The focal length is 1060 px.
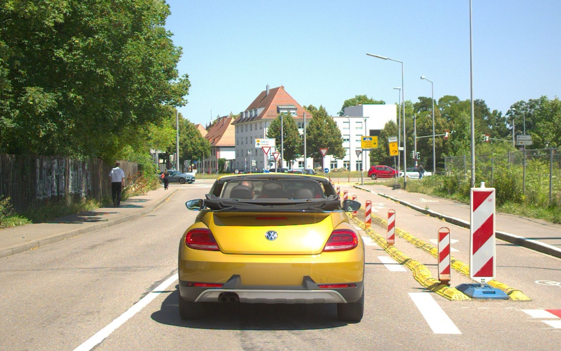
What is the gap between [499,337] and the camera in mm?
9679

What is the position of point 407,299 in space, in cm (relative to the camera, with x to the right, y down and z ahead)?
(149, 145, 1243)

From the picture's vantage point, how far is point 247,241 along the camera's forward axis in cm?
929

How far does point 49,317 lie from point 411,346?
3.94 meters

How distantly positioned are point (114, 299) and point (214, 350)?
142 inches

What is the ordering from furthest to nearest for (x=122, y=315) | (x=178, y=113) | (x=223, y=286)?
1. (x=178, y=113)
2. (x=122, y=315)
3. (x=223, y=286)

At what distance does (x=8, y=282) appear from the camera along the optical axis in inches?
590

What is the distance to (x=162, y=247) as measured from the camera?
2166 cm

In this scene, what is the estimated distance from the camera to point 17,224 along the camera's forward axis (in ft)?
88.1

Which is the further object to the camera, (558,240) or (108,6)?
(108,6)

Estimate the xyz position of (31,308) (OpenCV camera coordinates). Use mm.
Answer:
(-2770, 1464, 11732)

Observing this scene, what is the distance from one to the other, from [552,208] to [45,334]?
78.0ft

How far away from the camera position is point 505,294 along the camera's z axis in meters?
12.2

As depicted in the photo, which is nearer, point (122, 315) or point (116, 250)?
point (122, 315)

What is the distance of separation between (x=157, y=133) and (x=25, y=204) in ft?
44.7

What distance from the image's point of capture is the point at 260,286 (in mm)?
9154

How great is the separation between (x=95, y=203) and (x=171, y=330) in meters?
30.4

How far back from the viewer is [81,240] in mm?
23899

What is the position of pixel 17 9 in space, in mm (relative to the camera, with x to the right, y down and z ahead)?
(-6669, -4171, 26714)

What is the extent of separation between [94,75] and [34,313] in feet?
57.5

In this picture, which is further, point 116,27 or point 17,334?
point 116,27

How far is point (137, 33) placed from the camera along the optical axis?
27976 millimetres

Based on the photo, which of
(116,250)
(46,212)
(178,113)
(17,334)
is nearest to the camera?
(17,334)
